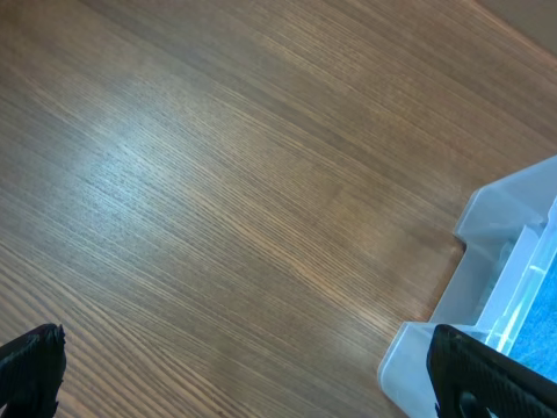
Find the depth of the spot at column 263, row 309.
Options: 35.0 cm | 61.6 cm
35.0 cm
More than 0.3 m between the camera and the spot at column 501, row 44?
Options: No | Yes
Yes
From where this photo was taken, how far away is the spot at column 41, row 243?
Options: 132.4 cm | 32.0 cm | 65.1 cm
32.0 cm
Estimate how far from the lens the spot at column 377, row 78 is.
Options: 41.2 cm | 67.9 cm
41.2 cm
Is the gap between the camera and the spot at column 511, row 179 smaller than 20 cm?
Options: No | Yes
No
